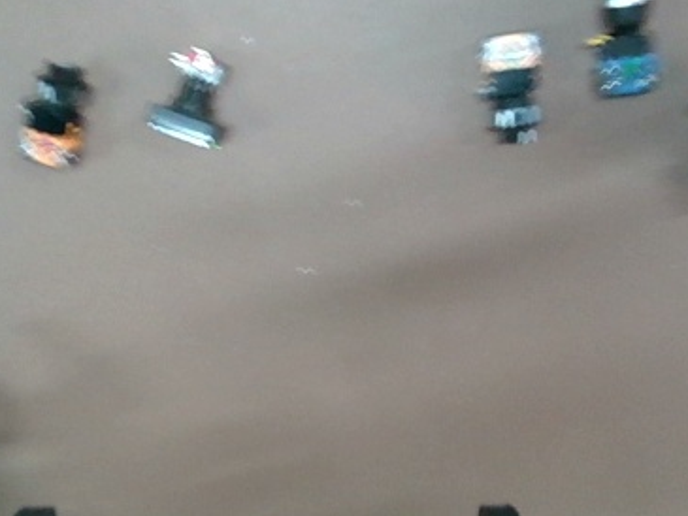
Query: Which has the larger distance to the camera, pixel (x=144, y=398) or pixel (x=555, y=142)?
Result: pixel (x=144, y=398)
Query: Which of pixel (x=65, y=368) or pixel (x=417, y=29) is the shorter distance from the camera?
Result: pixel (x=417, y=29)
Query: Give an estimate of the distance between pixel (x=360, y=398) and pixel (x=498, y=362). Report lengths in cm.
Result: 11.9
Query: depth of pixel (x=360, y=398)
Report lengths in cm.
Result: 62.4
Query: I need to know if pixel (x=602, y=383) is closer than 100 centimetres to the camera.
Result: yes
Query: camera to pixel (x=498, y=362) distance pls
Report lengths in cm.
Result: 60.5
Query: Give an estimate of the distance between pixel (x=144, y=398) and pixel (x=65, y=368). Report lengths in cm.
Result: 7.5
